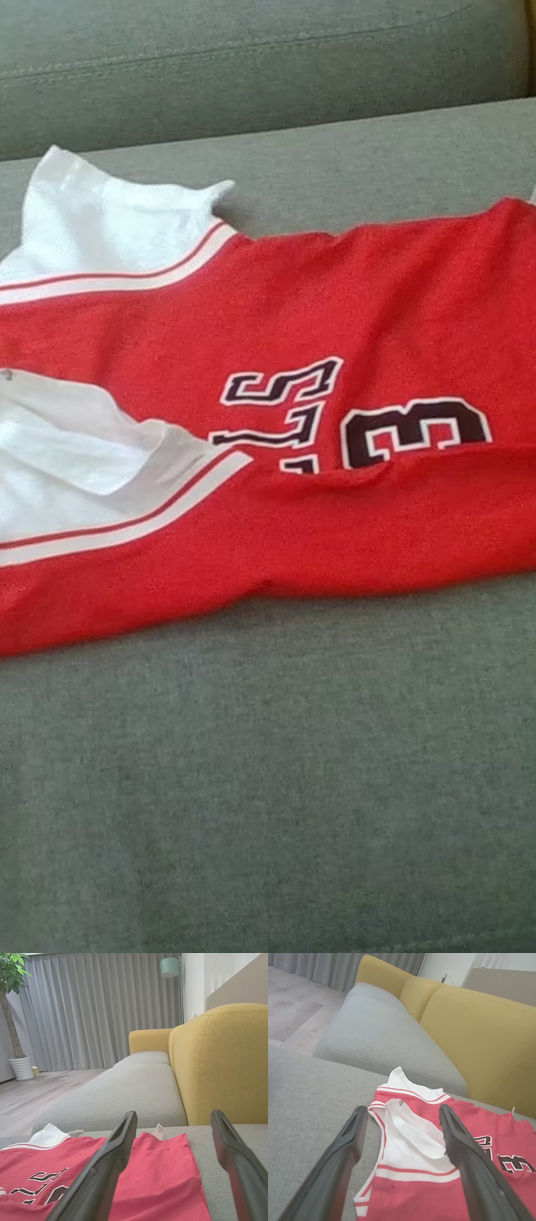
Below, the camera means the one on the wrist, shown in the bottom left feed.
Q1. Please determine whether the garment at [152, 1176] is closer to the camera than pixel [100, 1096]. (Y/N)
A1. Y.

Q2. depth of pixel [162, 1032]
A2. 2767 mm.

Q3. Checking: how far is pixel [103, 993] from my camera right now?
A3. 3624 mm.

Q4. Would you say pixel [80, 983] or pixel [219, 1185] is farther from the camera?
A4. Pixel [80, 983].

